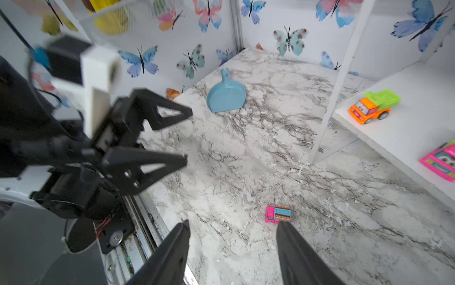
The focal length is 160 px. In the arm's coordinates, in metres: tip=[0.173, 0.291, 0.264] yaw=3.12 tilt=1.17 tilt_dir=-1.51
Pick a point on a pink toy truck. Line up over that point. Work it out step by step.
Pink toy truck: pixel (278, 213)
Going straight down, the gripper lands at: (254, 269)
Gap right in the image: about 0.055 m
Gap up in the image: about 0.079 m
Image right, in the arm's axes = (cos(yaw), sin(yaw)) = (cos(3.12), sin(3.12)) = (-1.000, 0.022)
Image up, in the arm's axes = (-sin(yaw), cos(yaw)) = (-0.022, -1.000)
Move = gap right * image right + gap up * image up = 0.055 * (-1.000, 0.022) + 0.079 * (-0.022, -1.000) = (-0.057, -0.078) m
Target = tip + move = (0.173, 0.291) + (-0.057, -0.078) = (0.116, 0.213) m
Distance to move = sqrt((-0.057)^2 + (-0.078)^2) = 0.097 m
Lined up already (within 0.02 m)? 0.097 >= 0.02, so no
